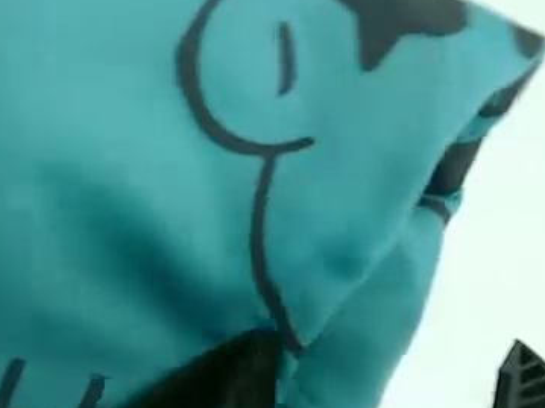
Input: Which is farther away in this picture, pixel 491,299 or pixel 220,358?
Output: Pixel 491,299.
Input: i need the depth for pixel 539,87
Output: Approx. 19.4 centimetres.
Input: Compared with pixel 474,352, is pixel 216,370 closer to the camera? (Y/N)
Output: Y.
